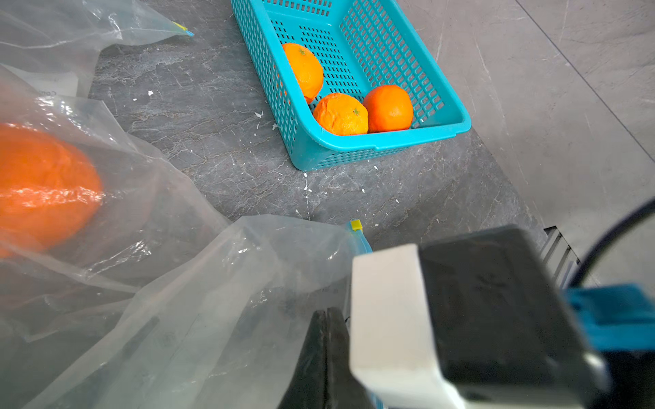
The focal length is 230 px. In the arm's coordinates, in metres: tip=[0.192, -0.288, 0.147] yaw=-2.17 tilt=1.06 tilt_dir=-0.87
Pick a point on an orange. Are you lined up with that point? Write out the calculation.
Orange: at (387, 103)
Going straight down, the gripper lands at: (261, 332)
Error right in the image ≈ 0.116 m
Error up in the image ≈ 0.252 m
Image right, in the arm's axes = (cos(yaw), sin(yaw)) = (cos(-2.17), sin(-2.17)) = (-0.564, -0.826)
Image up, in the arm's axes = (-sin(yaw), cos(yaw)) = (0.826, -0.564)
Move = error right × image right + error up × image up = 0.116 × (-0.564, -0.826) + 0.252 × (0.826, -0.564) = (0.143, -0.238) m
Goal = tip + move = (0.192, -0.288) + (0.143, -0.238) = (0.335, -0.526) m
Length of the move = √(0.143² + (-0.238)²) = 0.278 m
Lined up (within 0.02 m)? 0.278 ≥ 0.02, so no
